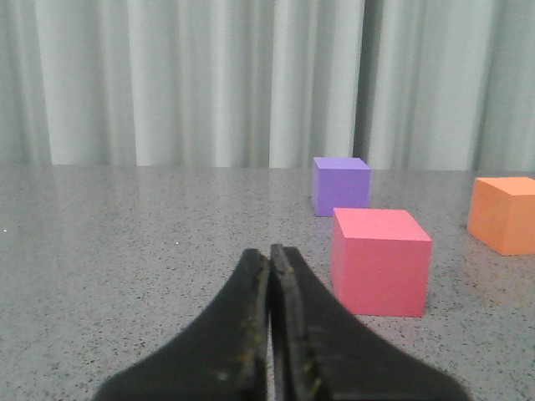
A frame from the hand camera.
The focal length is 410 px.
Turn this picture upside down. Is the pinkish-red cube located at (380, 261) then on the left or right of the orange cube located at (503, 214)?
Right.

Would shoving the pinkish-red cube located at (380, 261) leftward bring it closer to the middle of the picture?
Yes.

Moving the orange cube located at (503, 214) only sideways to close the gap with the purple cube located at (340, 186), does it go right or left?
Left.

In pixel coordinates with the origin at the top-left and y increasing downward, which has the smaller y value: the purple cube located at (340, 186) or the pinkish-red cube located at (380, 261)?
The purple cube.

